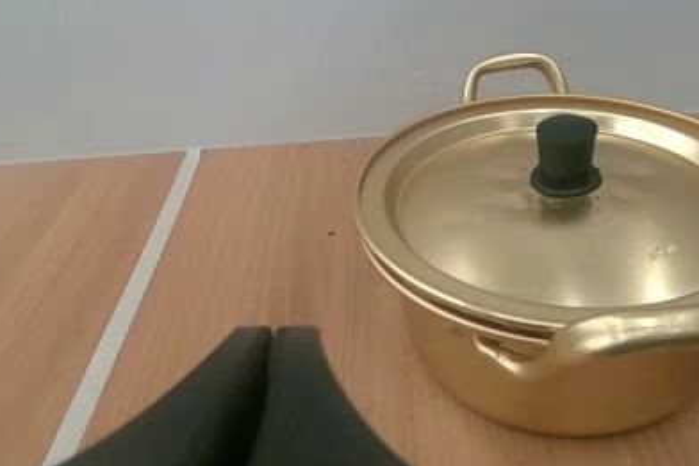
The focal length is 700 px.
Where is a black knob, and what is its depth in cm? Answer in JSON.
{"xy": [566, 134], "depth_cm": 26.2}
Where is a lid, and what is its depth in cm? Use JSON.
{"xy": [530, 213], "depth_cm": 26.3}
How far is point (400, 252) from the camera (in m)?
0.254
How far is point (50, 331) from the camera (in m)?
0.350
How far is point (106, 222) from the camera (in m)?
0.435
